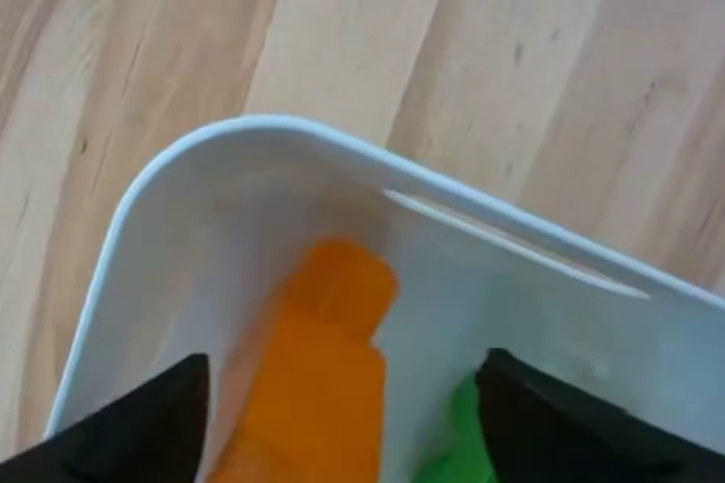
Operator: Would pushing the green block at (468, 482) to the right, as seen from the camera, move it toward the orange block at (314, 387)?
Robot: no
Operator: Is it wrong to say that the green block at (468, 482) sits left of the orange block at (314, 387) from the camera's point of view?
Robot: yes
